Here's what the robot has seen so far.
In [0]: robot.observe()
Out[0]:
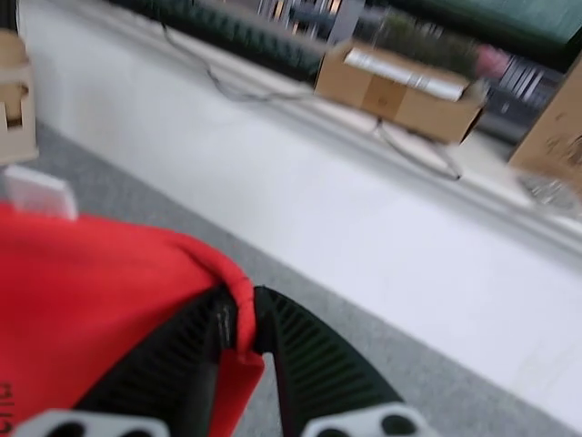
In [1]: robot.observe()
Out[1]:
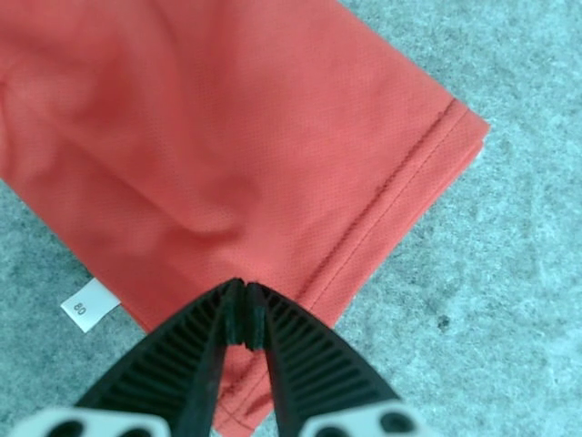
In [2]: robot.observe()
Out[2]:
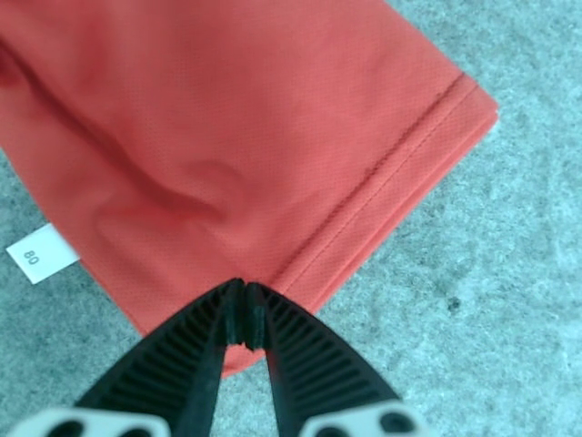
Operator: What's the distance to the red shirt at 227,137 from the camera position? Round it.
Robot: Approximately 0.16 m
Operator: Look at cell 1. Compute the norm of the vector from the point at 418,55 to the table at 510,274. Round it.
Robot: Approximately 0.10 m
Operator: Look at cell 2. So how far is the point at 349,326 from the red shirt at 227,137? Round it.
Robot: Approximately 0.09 m
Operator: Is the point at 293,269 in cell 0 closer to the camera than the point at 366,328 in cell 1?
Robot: No
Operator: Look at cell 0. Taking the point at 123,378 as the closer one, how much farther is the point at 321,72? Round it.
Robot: Approximately 0.42 m
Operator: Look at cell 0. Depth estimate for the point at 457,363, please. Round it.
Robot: Approximately 0.57 m
